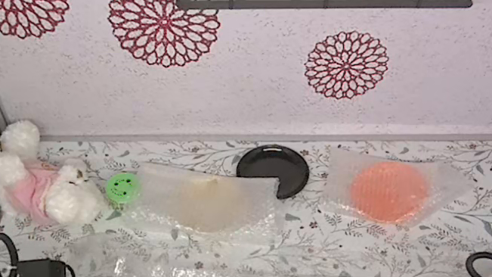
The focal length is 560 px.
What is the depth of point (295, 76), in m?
1.163
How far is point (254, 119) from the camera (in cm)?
124.1
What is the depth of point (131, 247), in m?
1.059
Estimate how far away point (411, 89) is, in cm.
118.5
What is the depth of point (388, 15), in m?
1.053
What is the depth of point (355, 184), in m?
1.128
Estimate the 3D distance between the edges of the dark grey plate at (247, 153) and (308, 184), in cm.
14.1
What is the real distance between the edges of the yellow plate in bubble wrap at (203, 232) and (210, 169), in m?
0.157
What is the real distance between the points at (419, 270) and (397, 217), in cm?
10.7
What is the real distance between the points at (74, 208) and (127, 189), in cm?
11.5
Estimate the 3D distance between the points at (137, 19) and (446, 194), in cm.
67.0
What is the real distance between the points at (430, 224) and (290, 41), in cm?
44.9
